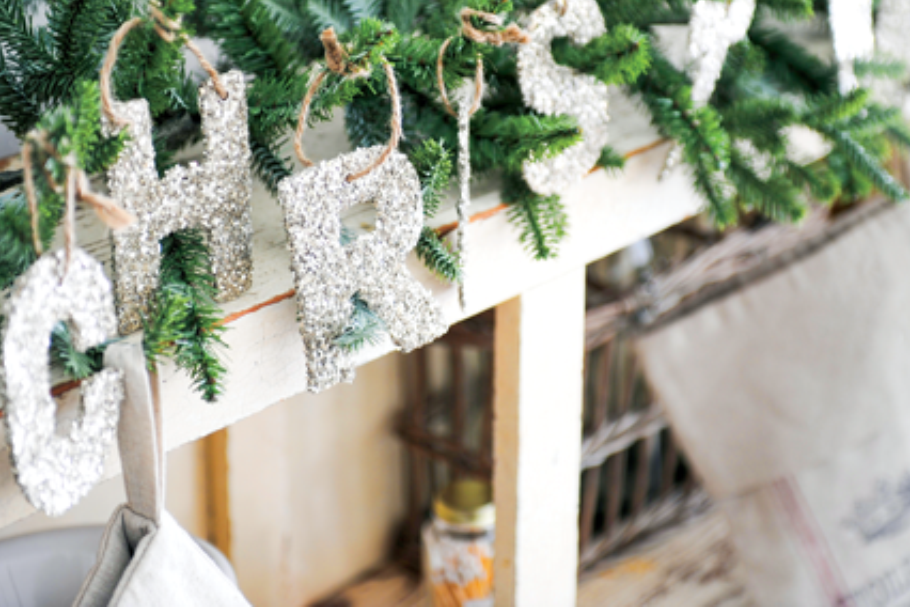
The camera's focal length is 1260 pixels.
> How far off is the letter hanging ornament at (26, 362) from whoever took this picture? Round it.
Depth: 0.46 m.
